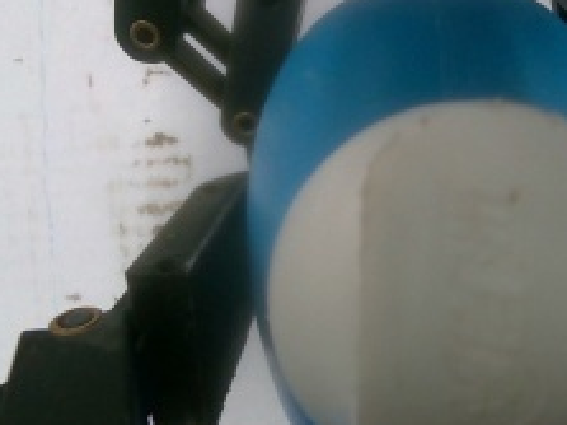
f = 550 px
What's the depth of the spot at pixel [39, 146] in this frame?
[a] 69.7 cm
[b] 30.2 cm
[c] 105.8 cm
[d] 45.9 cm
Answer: b
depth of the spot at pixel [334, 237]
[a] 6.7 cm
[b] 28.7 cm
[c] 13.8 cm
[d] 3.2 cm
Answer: a
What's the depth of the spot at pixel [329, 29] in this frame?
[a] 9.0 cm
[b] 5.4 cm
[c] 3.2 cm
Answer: a
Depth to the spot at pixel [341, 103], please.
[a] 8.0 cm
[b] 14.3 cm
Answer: a
